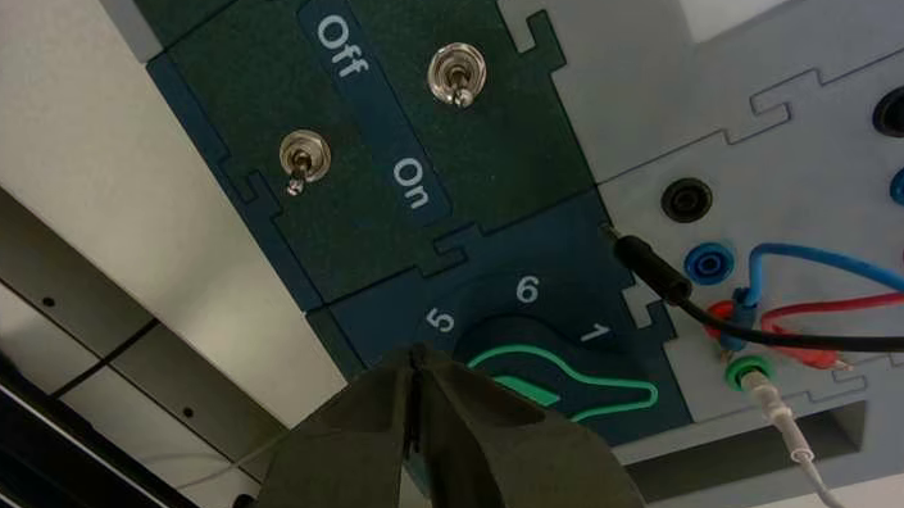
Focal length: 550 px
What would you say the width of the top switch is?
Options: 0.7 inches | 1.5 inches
0.7 inches
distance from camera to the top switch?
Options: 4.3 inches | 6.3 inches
6.3 inches
